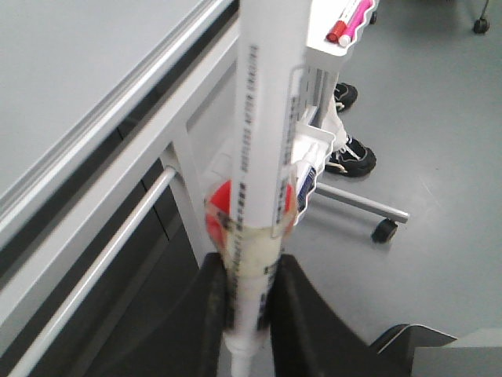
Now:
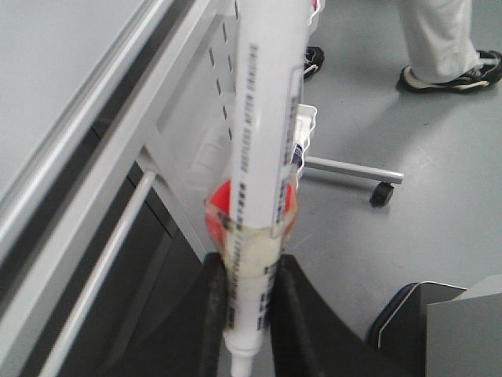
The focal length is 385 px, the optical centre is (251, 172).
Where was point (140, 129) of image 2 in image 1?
[169, 127]
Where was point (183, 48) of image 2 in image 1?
[220, 57]
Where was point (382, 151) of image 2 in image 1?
[390, 189]
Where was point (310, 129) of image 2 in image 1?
[326, 154]
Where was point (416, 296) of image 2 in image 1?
[405, 338]
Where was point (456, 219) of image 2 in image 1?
[455, 267]
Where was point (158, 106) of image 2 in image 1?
[189, 108]
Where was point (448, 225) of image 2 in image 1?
[446, 272]
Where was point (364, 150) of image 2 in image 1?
[373, 184]
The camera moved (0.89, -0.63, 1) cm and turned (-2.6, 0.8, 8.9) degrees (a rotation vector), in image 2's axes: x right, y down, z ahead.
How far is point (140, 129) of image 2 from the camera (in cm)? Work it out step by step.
Match in image 1: (169, 127)
Lens distortion: small
Corrected for the turn = (169, 127) rotated by (2.6, -0.8, -8.9) degrees = (156, 123)
Disparity in x = 156 - 140 = 16 px
Pixels from centre = 156 - 251 = -95 px
Depth = (focal length * move right - pixels from centre * move ahead) / disparity = (385 * 0.89 - (-95) * 1) / 16 = (342.65 - (-95)) / 16 = 437.65 / 16 = 27.4 cm
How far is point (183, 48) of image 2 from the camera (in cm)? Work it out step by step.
Match in image 1: (220, 57)
Lens distortion: small
Corrected for the turn = (220, 57) rotated by (2.6, -0.8, -8.9) degrees = (195, 44)
Disparity in x = 195 - 183 = 12 px
Pixels from centre = 195 - 251 = -56 px
Depth = (focal length * move right - pixels from centre * move ahead) / disparity = (385 * 0.89 - (-56) * 1) / 12 = (342.65 - (-56)) / 12 = 398.65 / 12 = 33.2 cm
